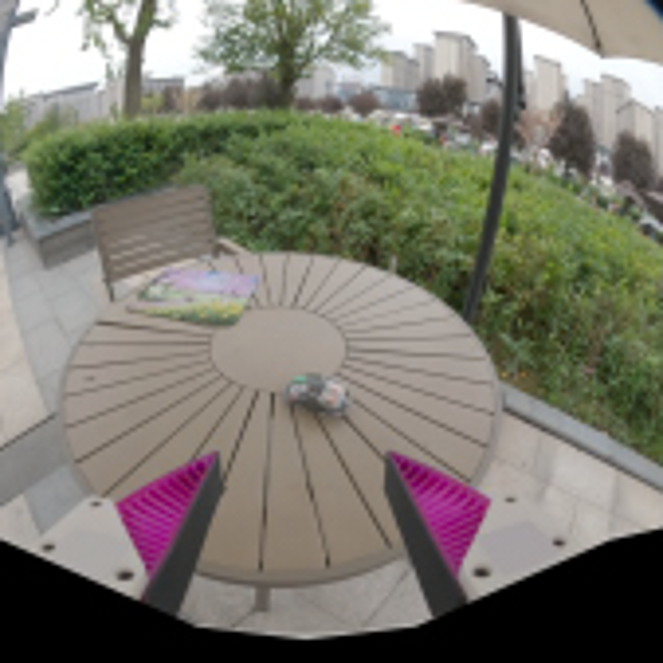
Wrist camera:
Operator: Find the depth of point (37, 272).
Robot: Maybe 7.6 ft.
Operator: Find the depth of point (115, 362).
Robot: Maybe 1.7 ft.
Operator: Find the depth of point (296, 276).
Robot: Maybe 2.8 ft.
Operator: Find the depth of point (508, 339).
Robot: Maybe 5.6 ft.
